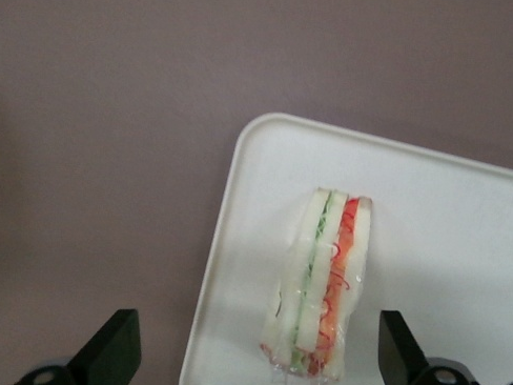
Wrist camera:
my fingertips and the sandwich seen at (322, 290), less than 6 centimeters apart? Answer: no
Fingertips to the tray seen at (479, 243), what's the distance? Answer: ~23.7 centimeters
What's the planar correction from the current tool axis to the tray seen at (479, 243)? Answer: 16.7 centimeters to the right and 2.4 centimeters down
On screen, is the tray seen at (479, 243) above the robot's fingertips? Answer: yes
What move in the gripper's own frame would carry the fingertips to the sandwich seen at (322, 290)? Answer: 3.1 centimeters to the right, 3.2 centimeters down and 9.5 centimeters forward
